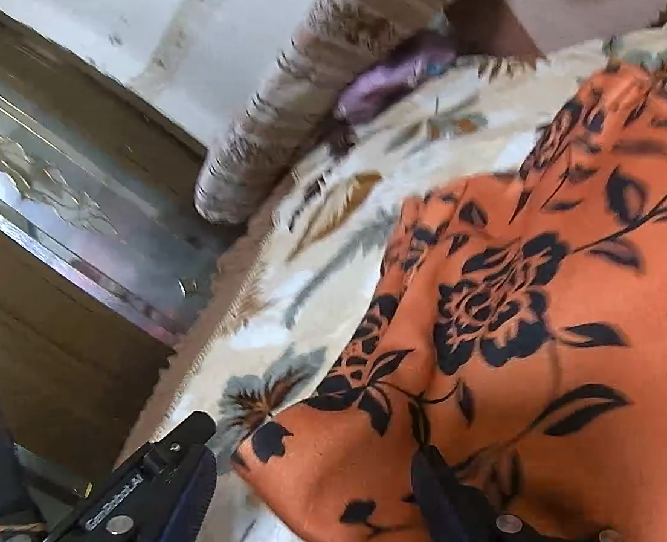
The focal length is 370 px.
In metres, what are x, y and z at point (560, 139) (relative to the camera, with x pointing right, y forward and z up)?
(0.143, 0.195, 0.091)

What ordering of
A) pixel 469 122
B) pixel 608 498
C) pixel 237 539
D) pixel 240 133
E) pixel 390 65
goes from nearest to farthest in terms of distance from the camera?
pixel 608 498 → pixel 237 539 → pixel 469 122 → pixel 390 65 → pixel 240 133

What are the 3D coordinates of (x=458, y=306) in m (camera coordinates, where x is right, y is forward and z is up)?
(0.062, 0.176, -0.016)

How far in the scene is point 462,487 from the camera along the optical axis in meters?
0.082

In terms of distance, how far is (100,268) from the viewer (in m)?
0.837

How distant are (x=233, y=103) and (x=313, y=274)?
0.881m

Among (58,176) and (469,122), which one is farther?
(58,176)

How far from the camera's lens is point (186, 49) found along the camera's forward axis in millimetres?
919

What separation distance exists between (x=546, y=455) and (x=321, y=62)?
0.511m

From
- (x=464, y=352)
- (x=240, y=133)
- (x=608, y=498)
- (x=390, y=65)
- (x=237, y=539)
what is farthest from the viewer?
(x=240, y=133)

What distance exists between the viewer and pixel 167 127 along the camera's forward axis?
1.038 metres

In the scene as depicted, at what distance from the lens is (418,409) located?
14.8cm

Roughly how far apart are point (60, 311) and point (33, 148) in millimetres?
497

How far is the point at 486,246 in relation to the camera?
19.9 centimetres

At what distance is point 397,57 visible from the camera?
0.483 meters

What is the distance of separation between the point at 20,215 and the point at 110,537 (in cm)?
102.6

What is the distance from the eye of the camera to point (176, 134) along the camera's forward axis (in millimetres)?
1056

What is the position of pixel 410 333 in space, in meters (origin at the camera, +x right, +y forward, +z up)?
(0.037, 0.172, -0.029)

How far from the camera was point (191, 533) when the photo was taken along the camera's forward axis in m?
0.073

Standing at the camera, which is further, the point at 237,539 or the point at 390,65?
the point at 390,65

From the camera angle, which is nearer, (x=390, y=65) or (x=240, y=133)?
(x=390, y=65)

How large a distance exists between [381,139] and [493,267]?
398 mm

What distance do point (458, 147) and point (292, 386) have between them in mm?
305
